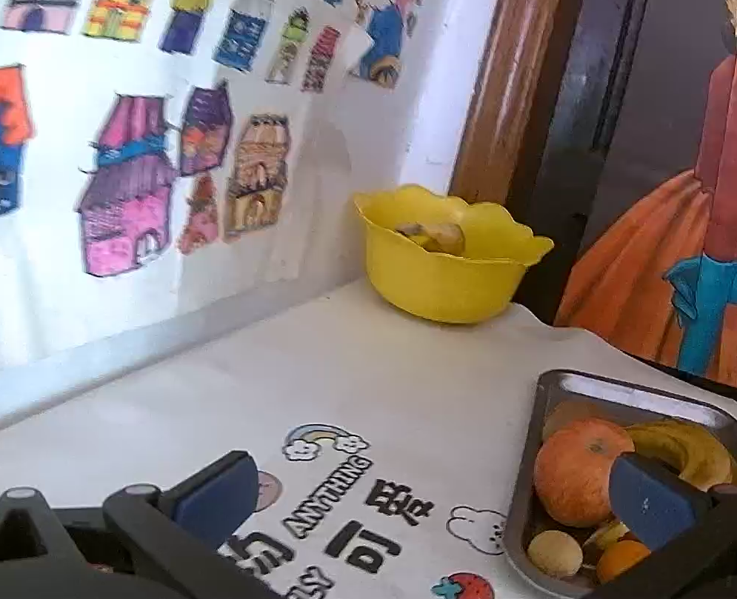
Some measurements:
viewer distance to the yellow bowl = 546mm
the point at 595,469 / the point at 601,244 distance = 676mm
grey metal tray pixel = 638,394
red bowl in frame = No
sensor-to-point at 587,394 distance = 491mm
